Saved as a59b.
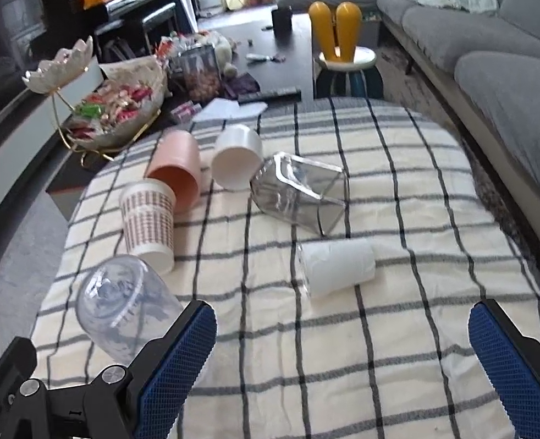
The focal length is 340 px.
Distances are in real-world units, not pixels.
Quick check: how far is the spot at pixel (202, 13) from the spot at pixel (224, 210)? 4.638 m
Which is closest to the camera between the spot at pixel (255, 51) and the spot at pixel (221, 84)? the spot at pixel (221, 84)
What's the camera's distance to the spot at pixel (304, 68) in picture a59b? 0.930 m
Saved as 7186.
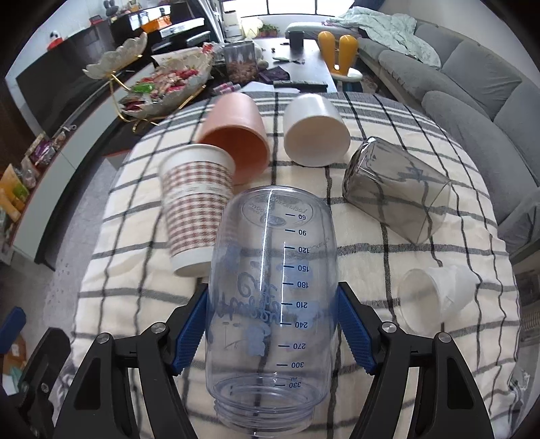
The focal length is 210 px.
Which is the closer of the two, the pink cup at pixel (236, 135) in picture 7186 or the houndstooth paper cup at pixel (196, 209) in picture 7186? the houndstooth paper cup
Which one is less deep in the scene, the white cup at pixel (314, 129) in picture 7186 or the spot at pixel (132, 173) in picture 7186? the white cup at pixel (314, 129) in picture 7186
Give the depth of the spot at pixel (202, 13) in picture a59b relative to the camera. 3.997 m
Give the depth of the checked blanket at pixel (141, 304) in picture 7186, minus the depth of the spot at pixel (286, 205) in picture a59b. -0.204 m
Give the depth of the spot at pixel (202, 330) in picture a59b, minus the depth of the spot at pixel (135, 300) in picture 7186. -0.052 m
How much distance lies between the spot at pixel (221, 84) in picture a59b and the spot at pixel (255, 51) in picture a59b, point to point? 0.363 m
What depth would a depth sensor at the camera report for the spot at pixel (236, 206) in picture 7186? 0.107 m
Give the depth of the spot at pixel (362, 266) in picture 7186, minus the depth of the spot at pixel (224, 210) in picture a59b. -0.253 m
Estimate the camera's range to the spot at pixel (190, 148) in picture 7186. 0.147 m
